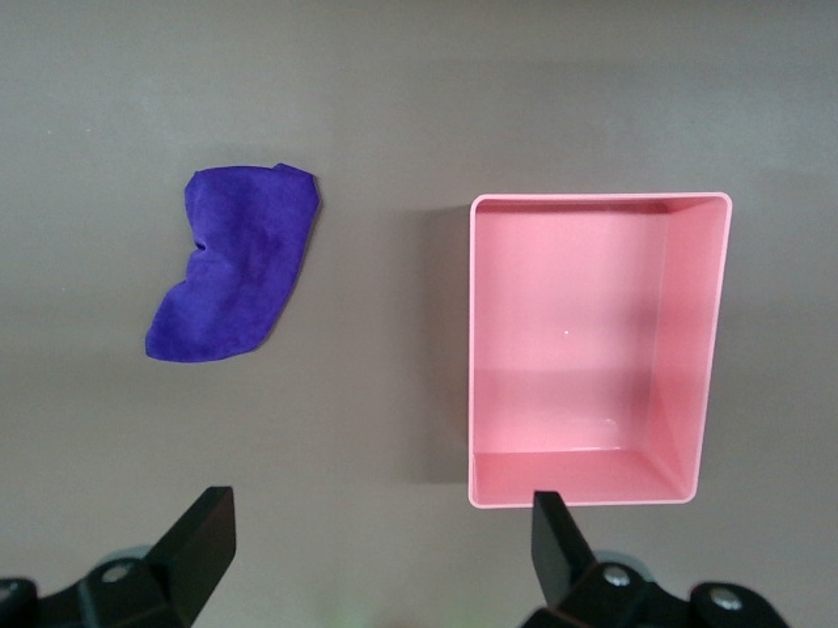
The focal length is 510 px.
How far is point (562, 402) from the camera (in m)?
0.607
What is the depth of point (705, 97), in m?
0.534
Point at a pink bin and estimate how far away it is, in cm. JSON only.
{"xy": [597, 287], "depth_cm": 57.5}
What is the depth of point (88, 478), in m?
0.628
